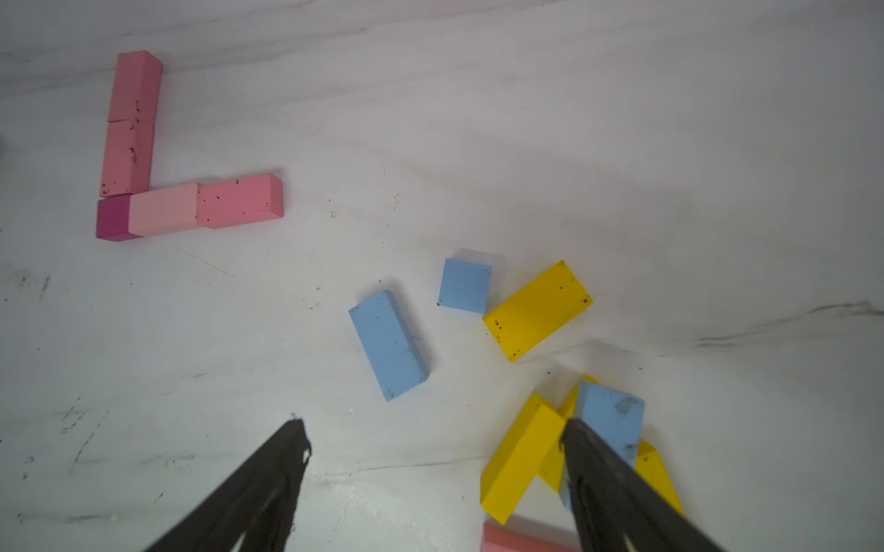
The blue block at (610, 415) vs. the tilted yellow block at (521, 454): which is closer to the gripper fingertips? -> tilted yellow block
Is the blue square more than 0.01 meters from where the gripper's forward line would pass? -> Yes
